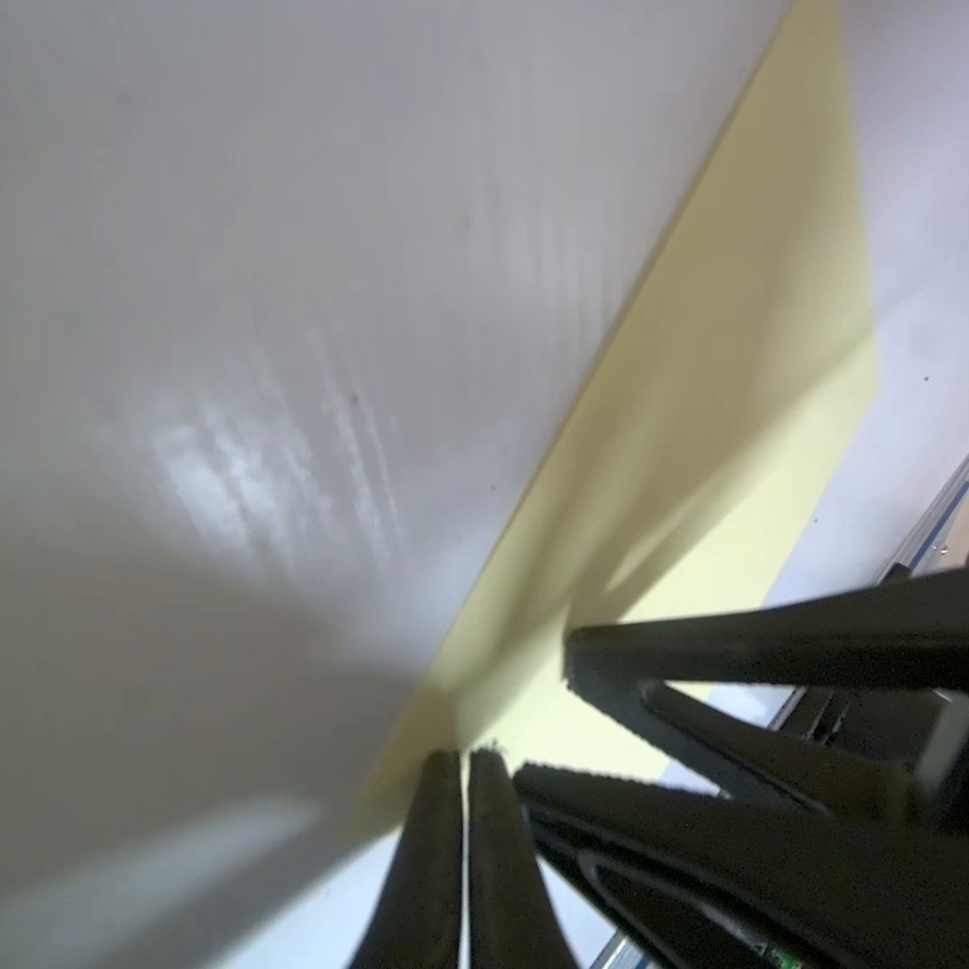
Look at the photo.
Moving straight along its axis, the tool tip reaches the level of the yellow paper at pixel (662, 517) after 4 centimetres.
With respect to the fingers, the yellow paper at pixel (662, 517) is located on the right.
